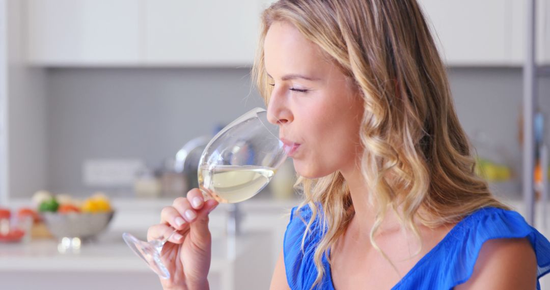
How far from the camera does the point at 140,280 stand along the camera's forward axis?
85.0 inches

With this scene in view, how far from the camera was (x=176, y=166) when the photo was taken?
4.18 metres

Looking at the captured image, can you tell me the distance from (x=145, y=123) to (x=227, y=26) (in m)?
0.96

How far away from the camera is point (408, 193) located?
112 cm

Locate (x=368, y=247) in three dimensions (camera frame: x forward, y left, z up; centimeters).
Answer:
(122, -18, -19)

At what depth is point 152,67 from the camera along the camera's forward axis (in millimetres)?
4434

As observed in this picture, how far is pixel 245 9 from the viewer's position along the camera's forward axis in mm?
3926

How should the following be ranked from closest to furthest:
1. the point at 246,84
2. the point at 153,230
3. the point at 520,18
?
the point at 153,230 < the point at 520,18 < the point at 246,84

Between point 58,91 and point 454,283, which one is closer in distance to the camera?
point 454,283

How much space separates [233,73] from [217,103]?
0.76ft

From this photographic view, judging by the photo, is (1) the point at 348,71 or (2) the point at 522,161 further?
(2) the point at 522,161

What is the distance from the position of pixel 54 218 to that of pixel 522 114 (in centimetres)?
298

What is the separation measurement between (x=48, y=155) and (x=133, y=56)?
1.04 metres

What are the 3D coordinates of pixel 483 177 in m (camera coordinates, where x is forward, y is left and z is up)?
(1.25, -0.40, -0.06)

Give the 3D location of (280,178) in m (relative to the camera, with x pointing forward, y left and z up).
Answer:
(3.90, -0.03, -0.20)

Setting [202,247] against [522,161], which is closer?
[202,247]

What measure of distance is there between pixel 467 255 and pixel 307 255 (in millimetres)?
372

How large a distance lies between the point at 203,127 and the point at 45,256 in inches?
91.8

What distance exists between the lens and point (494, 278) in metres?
0.99

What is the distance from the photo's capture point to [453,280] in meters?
1.04

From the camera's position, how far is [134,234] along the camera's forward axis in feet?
8.30

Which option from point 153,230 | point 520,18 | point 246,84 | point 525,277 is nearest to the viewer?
point 525,277

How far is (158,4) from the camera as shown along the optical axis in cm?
395
